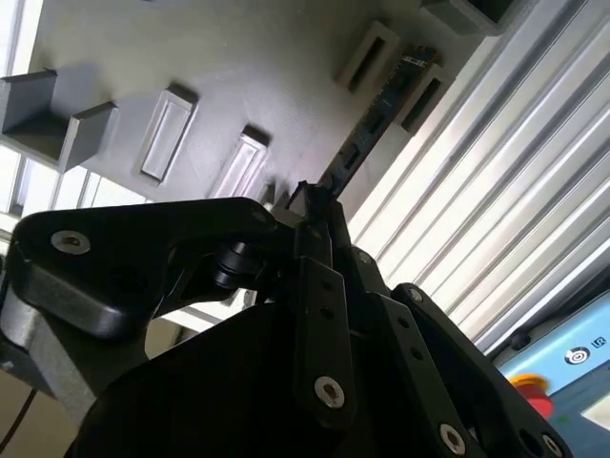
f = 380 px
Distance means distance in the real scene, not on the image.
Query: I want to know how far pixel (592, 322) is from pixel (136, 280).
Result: approx 31.2 centimeters
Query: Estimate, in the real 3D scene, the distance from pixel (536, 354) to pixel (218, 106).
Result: They're about 28.7 centimeters apart.
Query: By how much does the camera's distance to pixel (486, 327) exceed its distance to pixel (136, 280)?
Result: Roughly 23.8 centimeters.
